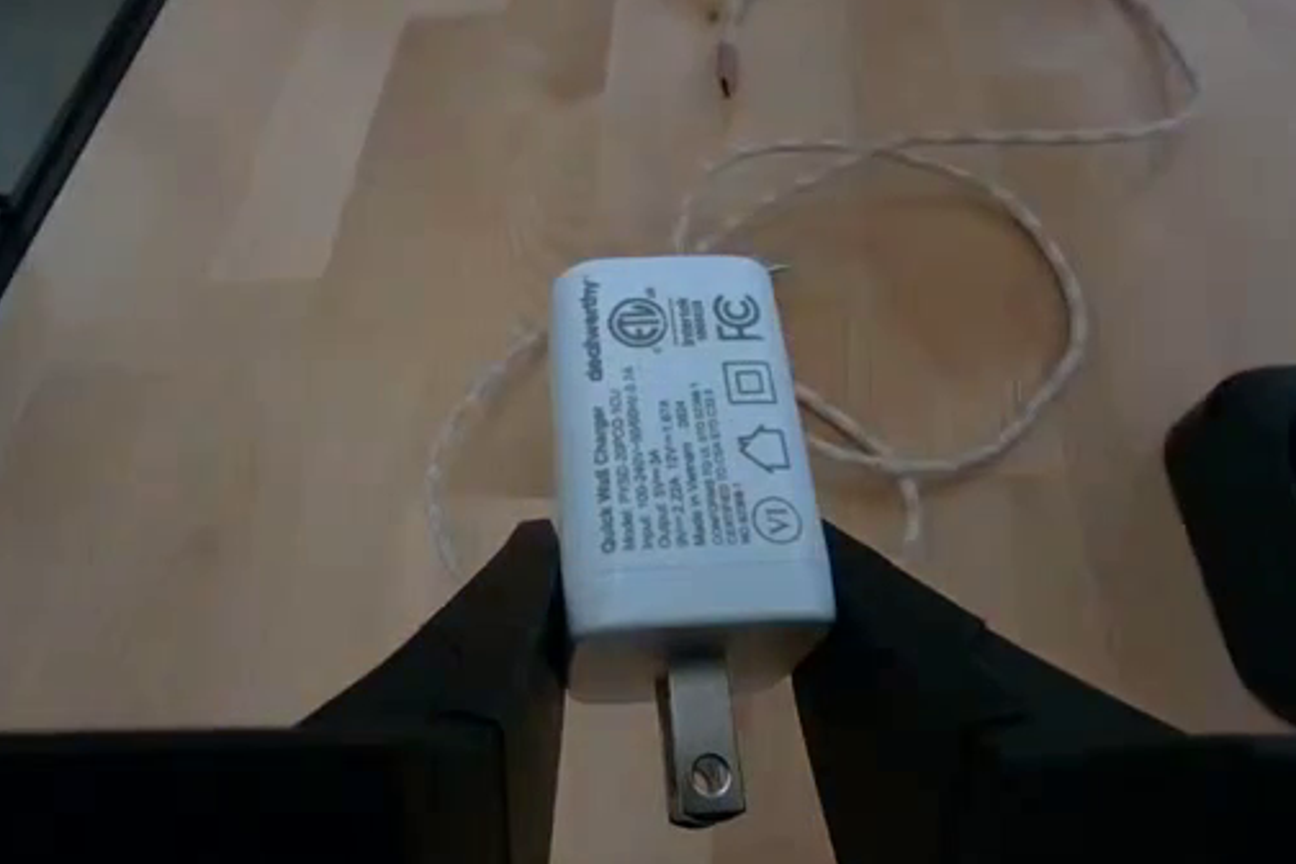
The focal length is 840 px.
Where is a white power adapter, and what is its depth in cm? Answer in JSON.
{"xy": [695, 554], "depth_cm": 6.9}
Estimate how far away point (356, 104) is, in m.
0.311
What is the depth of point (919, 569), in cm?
19.6
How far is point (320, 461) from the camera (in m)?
0.232
